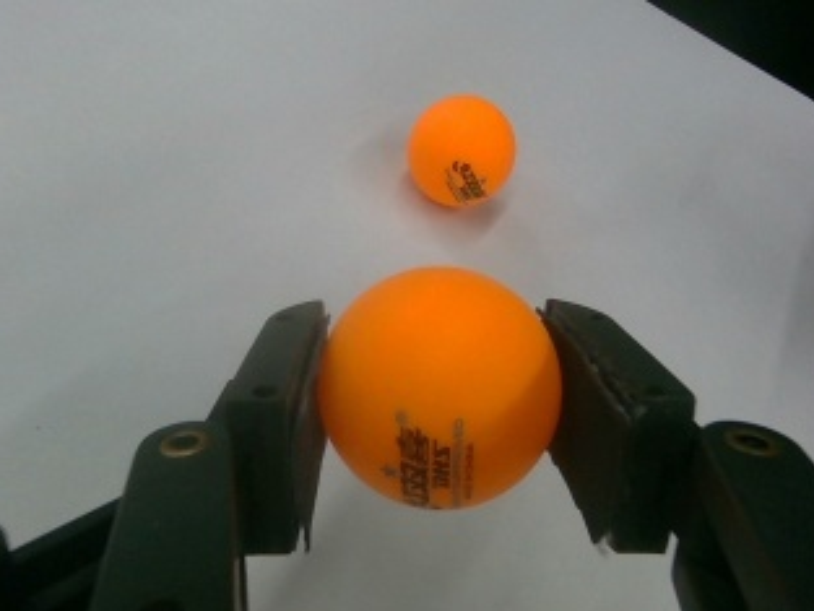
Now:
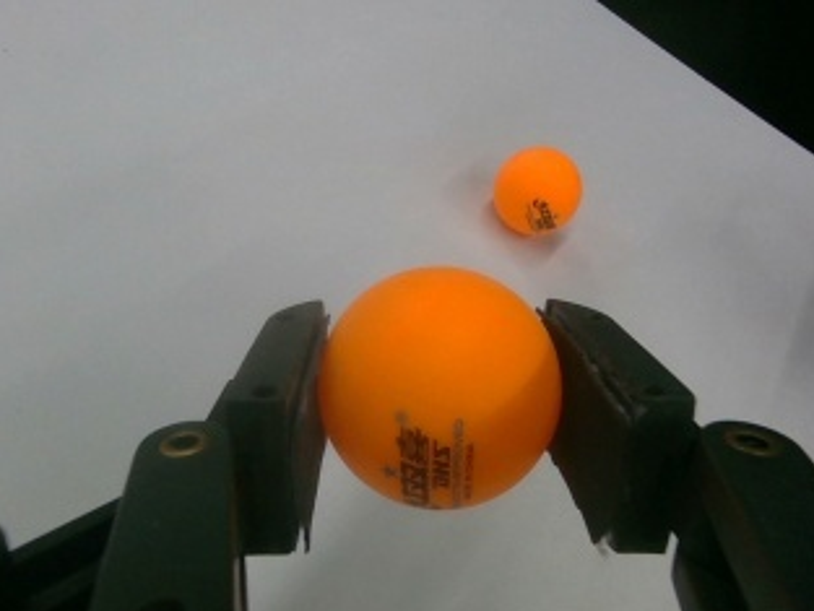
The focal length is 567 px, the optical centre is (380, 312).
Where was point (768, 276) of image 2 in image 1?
[754, 235]
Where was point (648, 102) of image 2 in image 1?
[603, 43]
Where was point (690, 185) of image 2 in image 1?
[656, 135]
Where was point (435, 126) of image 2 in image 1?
[341, 83]
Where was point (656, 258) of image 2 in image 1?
[619, 224]
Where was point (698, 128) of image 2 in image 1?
[662, 69]
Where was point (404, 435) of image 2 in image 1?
on the gripper
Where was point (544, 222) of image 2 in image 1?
[470, 189]
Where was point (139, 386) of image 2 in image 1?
out of view
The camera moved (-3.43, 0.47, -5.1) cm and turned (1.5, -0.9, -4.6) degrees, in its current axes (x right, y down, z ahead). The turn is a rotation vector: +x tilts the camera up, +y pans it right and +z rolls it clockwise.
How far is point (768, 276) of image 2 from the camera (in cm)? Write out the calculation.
In image 1: (754, 235)
Lens distortion: small
Without the rotation = (754, 235) rotated by (-1.5, 0.9, 4.6) degrees = (770, 280)
Disparity in y = 280 - 276 = 4 px, too small to triangulate
Estimated depth: about 31.5 cm
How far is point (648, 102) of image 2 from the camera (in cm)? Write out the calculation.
In image 1: (603, 43)
Lens distortion: small
Without the rotation = (603, 43) rotated by (-1.5, 0.9, 4.6) degrees = (631, 78)
Disparity in y = 78 - 102 = -24 px
Pixels from centre = 78 - 312 = -234 px
Depth = (focal length * move down - pixels from centre * move ahead) / disparity = (567 * 0.47 - (-234) * (-5.1)) / (-24) = (266.49 - 1193.4) / (-24) = -926.91 / (-24) = 38.6 cm
